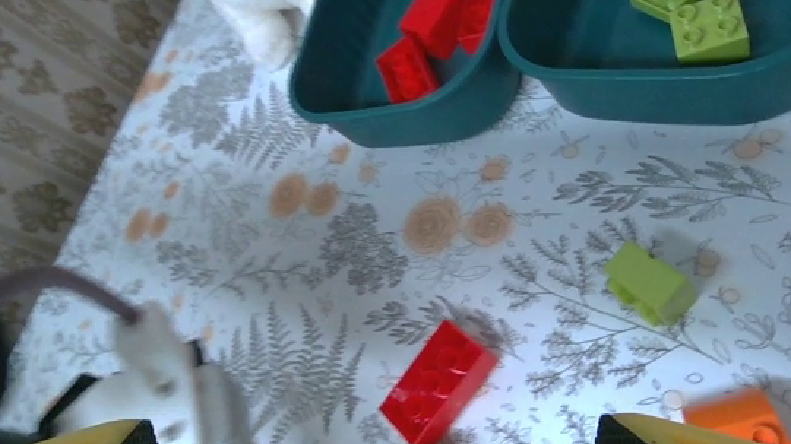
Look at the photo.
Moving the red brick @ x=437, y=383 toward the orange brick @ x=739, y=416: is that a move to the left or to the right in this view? right
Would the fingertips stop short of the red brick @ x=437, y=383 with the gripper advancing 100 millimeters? yep
